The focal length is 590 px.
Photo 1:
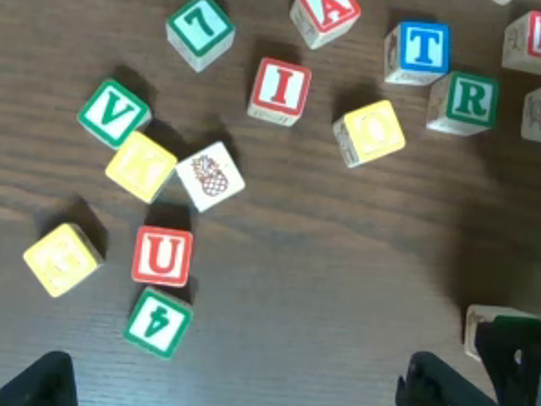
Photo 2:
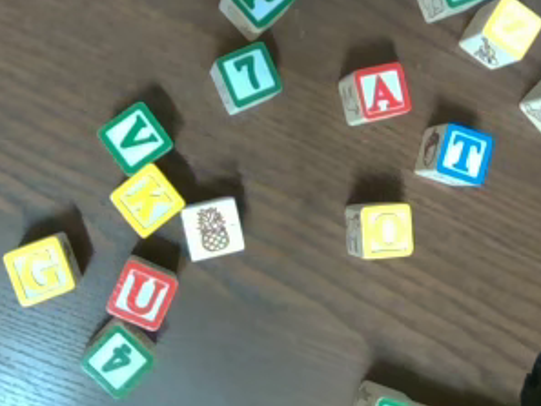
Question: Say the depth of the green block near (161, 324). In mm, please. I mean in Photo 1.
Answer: 326

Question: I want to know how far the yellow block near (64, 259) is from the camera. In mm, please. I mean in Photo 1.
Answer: 320

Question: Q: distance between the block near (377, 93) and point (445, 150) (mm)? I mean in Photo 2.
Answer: 51

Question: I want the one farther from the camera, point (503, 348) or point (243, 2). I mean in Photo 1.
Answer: point (243, 2)

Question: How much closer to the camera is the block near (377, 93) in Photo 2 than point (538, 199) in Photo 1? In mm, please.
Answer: 51

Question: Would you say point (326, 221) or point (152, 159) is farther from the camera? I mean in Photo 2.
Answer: point (326, 221)

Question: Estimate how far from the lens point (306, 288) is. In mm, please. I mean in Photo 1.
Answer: 368

